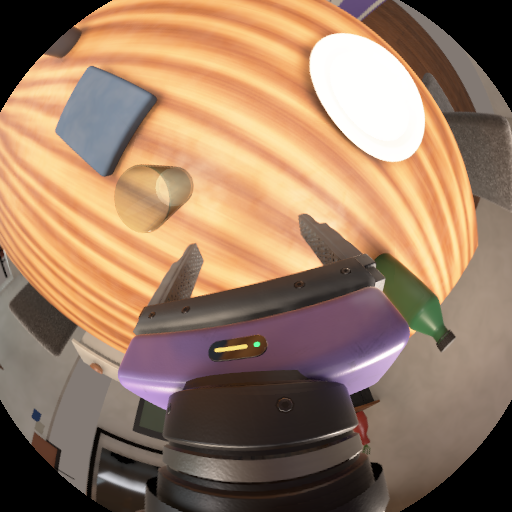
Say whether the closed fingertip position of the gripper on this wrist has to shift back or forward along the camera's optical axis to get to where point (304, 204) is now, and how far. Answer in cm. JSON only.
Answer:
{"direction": "forward", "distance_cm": 6.0}

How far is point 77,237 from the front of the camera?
0.772 feet

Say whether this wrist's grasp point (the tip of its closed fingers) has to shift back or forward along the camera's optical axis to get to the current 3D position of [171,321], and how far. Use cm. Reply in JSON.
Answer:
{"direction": "back", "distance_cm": 11.7}

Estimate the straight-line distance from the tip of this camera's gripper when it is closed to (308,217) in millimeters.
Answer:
65

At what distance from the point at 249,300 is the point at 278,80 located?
0.27m

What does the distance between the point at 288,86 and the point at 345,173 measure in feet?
0.50

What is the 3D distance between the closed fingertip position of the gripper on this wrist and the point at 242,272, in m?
0.12

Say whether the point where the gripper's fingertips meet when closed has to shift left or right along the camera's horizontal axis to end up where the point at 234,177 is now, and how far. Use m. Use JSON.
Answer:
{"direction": "left", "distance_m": 0.021}

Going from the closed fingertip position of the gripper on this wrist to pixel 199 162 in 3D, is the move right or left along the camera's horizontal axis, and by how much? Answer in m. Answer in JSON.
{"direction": "left", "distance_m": 0.068}

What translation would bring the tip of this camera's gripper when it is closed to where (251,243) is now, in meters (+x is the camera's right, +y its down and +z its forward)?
(0.001, -0.001, 0.085)

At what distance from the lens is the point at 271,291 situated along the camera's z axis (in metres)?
0.07

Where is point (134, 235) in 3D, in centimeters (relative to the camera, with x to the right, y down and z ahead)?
(-20.5, -3.5, 24.9)

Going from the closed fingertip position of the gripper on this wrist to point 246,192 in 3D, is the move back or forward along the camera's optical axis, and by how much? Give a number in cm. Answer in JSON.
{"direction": "forward", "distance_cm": 4.8}

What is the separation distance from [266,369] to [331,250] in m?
0.09

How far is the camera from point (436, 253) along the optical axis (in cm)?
31.0

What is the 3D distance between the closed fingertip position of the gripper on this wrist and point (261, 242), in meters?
0.09

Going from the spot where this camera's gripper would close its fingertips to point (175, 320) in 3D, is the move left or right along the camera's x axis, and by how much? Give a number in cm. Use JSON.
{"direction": "left", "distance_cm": 2.7}

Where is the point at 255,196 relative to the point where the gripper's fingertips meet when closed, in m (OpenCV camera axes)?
(0.007, -0.064, 0.051)

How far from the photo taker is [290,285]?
7.0cm

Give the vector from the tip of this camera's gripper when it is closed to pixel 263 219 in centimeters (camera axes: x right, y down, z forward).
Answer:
(1.9, -3.5, 6.8)
